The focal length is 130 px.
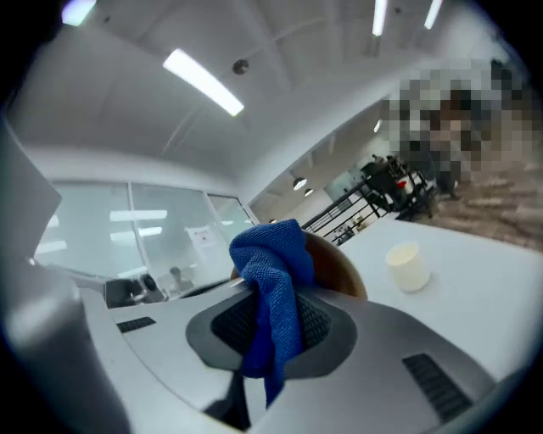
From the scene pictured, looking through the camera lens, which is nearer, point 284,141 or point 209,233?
point 209,233

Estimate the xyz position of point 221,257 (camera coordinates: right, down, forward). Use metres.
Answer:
(-0.634, 0.463, 1.419)

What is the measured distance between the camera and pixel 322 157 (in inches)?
165.25

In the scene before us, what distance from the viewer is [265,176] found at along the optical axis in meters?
2.533

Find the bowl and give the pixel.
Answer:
[339,269]

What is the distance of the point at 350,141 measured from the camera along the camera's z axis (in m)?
3.776

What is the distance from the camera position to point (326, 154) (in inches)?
163.01

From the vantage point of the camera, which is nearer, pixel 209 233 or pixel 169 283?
pixel 169 283

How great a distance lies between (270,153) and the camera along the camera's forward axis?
8.104 ft

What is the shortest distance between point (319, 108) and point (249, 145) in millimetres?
1658

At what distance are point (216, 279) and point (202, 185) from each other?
1412 millimetres

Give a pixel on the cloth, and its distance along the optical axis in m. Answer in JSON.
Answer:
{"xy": [276, 277], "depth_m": 0.084}

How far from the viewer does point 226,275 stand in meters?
1.325

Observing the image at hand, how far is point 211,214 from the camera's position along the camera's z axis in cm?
169.3

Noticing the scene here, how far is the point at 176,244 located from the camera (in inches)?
41.66

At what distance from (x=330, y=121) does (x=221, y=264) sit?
303.0cm

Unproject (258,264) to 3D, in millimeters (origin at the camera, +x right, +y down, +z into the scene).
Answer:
(-12, 35, 91)

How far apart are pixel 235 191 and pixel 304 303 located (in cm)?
267.5

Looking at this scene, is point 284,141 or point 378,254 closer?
point 378,254
